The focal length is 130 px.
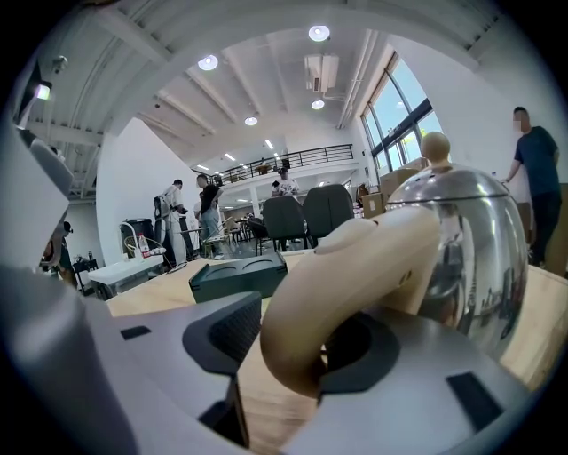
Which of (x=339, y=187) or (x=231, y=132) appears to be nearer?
(x=339, y=187)

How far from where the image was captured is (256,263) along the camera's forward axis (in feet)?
1.235

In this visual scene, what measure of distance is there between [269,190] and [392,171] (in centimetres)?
570.9

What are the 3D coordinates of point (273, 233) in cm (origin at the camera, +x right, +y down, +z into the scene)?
(-13.6, 6.6, 139.5)

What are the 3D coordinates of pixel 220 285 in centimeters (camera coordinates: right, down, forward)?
(-16.5, 14.6, 29.8)

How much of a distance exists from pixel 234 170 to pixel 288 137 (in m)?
3.270

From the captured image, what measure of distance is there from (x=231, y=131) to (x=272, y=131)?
212.1 centimetres

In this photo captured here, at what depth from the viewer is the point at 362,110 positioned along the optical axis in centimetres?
398.4

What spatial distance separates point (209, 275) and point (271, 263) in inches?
6.81

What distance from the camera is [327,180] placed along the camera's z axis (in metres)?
6.635

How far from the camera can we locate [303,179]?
6419 millimetres

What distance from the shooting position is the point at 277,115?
529.1cm

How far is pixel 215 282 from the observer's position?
29.3 centimetres

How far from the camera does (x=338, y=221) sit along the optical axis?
3.607 ft

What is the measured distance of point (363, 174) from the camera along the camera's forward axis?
5215 mm

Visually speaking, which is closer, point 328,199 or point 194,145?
point 328,199

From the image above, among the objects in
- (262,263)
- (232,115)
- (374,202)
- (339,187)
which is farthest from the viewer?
(232,115)
